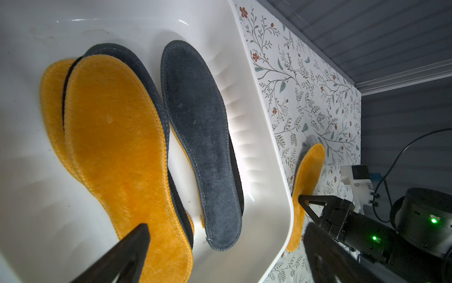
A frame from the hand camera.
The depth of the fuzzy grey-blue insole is 200 mm.
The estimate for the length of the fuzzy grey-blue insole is 260 mm.
